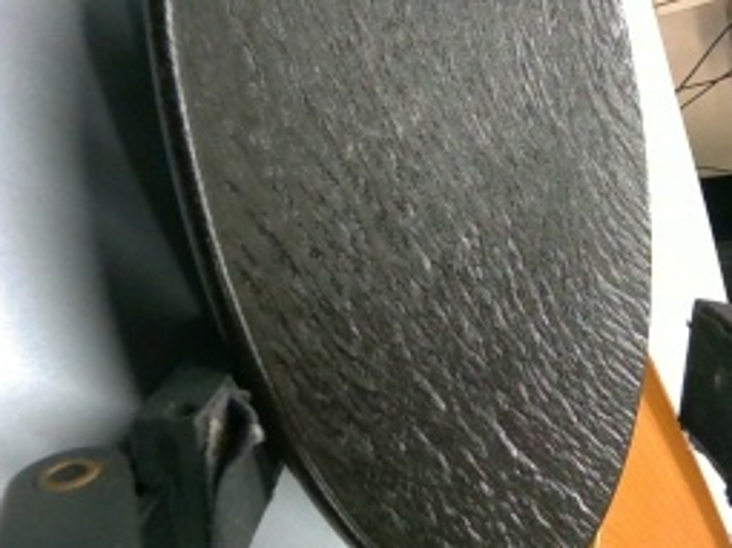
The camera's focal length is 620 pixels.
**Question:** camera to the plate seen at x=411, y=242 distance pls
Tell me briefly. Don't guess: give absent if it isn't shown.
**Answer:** About 11.6cm.

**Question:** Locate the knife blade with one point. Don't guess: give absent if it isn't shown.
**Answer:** absent

